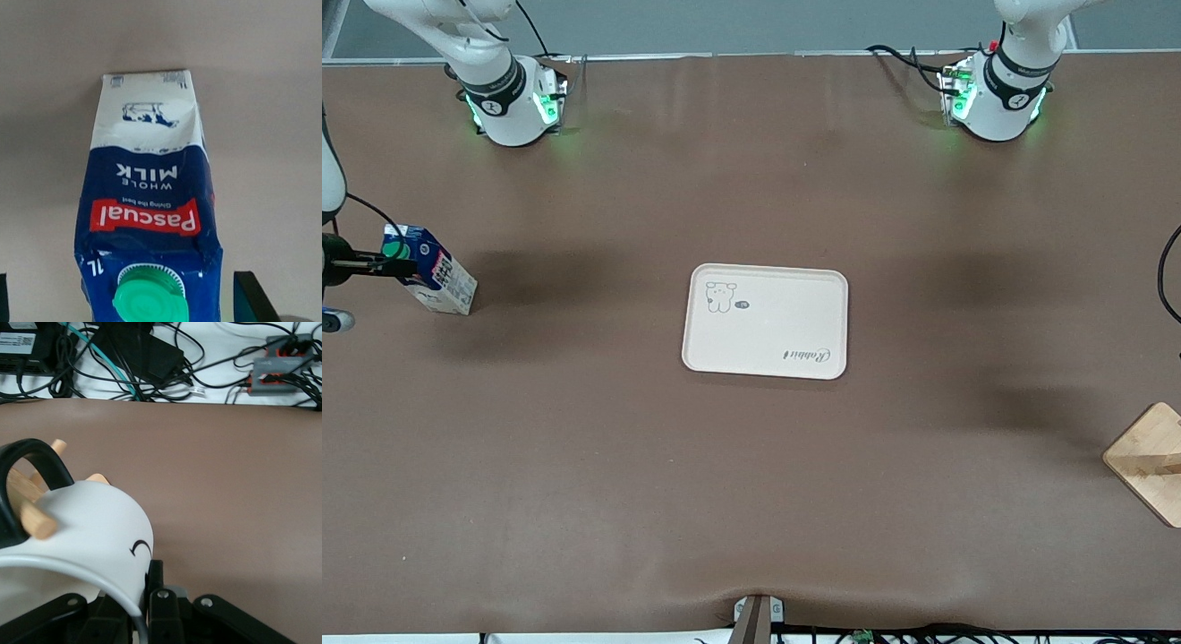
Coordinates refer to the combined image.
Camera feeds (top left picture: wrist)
- Which one is closer to the lens, pixel (310,250) or the green cap at (147,298), in this image?
- The nearer one is the green cap at (147,298).
- How far does pixel (290,124) lie from the point of view of this shot? (Unit: centimeters)
- Depth: 36.4 cm.
- Which of pixel (285,295) and pixel (184,63) is the camera farther from?
- Pixel (285,295) is further.
- At what distance from the camera does pixel (212,297) appear? (Unit: centimeters)
- That's 18.5 cm.
- Estimate how far from the lens pixel (23,258) is. (Unit: centimeters)
- Estimated at 45.3 cm.
- Work out how far pixel (310,250) is from the green cap at (147,298). (Unit: centimeters)
- ~34.3 cm
- Is pixel (127,310) out past 28 cm from the camera?
- no
- Distance of pixel (212,297) relative to pixel (127,310)? (Unit: centimeters)
- They're about 4.0 cm apart.
